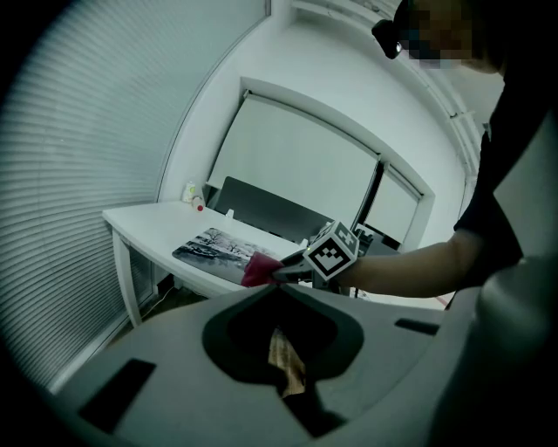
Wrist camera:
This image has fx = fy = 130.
Q1. Depth check: which is nearer the camera, the spot at pixel (288,146) or the spot at pixel (280,269)?
A1. spot at pixel (280,269)

Q2. Depth check: which is nearer the camera, the spot at pixel (343,152) or the spot at pixel (257,197)?
A2. spot at pixel (257,197)

Q3. Depth check: which is nearer the camera, the spot at pixel (344,201) or the spot at pixel (173,210)?
A3. spot at pixel (173,210)

